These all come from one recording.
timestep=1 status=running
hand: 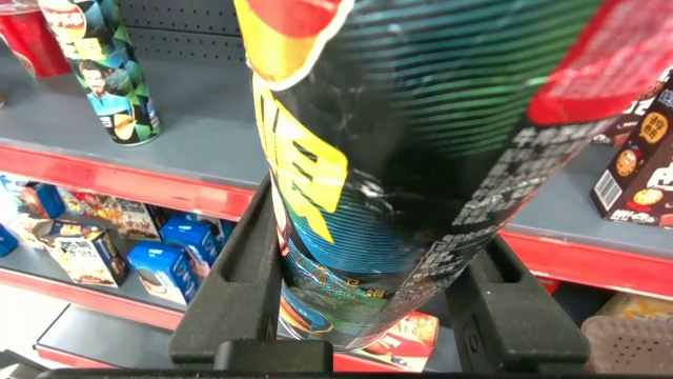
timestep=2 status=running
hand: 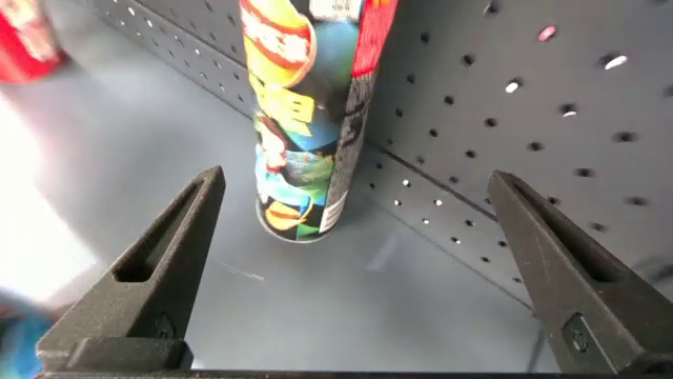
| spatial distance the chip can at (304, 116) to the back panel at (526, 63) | 10.6 cm |
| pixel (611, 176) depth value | 16.5 cm |
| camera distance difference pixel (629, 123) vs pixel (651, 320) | 8.1 cm |
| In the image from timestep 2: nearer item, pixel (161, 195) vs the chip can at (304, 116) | the chip can at (304, 116) |
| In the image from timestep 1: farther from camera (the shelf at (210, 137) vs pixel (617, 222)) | the shelf at (210, 137) |
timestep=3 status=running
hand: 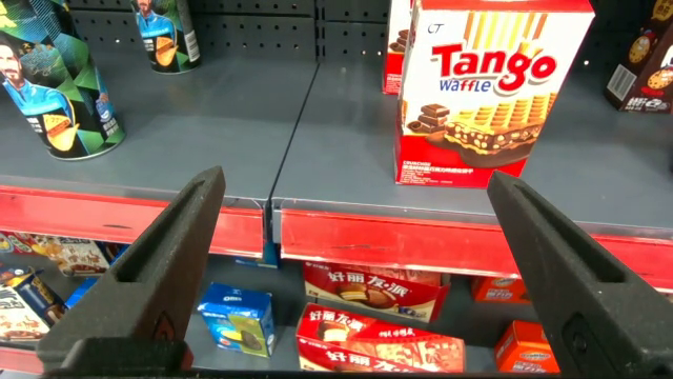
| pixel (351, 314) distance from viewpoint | 51.5 cm |
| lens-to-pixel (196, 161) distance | 31.3 cm |
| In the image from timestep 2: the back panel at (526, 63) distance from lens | 15.8 cm |
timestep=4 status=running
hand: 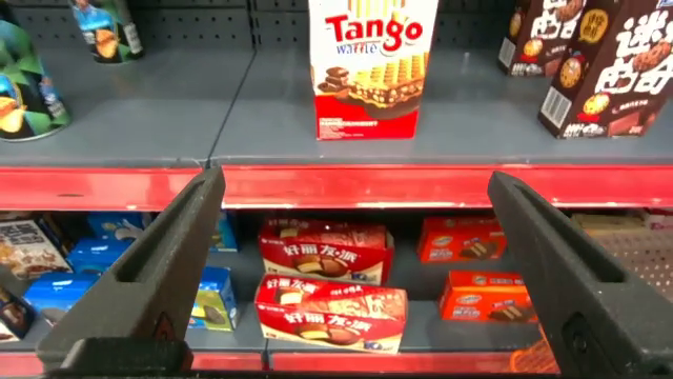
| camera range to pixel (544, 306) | 9.1 cm |
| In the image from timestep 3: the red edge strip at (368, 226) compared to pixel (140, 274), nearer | pixel (140, 274) |
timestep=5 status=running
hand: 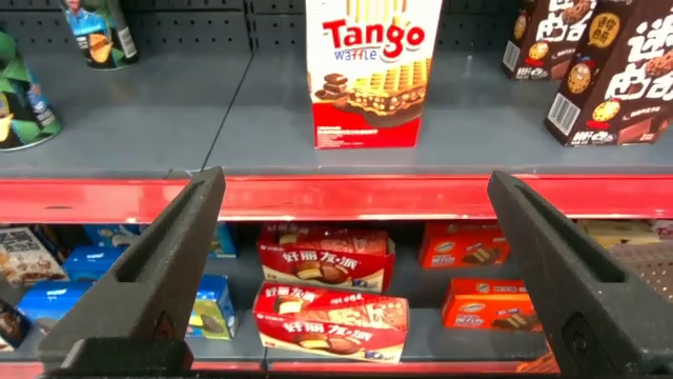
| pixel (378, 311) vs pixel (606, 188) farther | pixel (378, 311) |
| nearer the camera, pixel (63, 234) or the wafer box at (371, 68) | the wafer box at (371, 68) |
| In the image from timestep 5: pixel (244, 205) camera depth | 30.8 cm |
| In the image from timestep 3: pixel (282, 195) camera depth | 28.0 cm |
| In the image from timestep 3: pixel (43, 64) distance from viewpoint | 26.2 cm |
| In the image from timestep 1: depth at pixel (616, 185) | 35.4 cm |
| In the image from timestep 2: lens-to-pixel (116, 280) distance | 7.4 cm |
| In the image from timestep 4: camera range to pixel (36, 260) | 66.0 cm |
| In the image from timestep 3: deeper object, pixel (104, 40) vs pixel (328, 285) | pixel (328, 285) |
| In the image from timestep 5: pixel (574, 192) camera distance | 31.2 cm |
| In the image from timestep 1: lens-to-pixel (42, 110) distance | 51.0 cm |
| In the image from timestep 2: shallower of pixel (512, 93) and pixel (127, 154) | pixel (512, 93) |
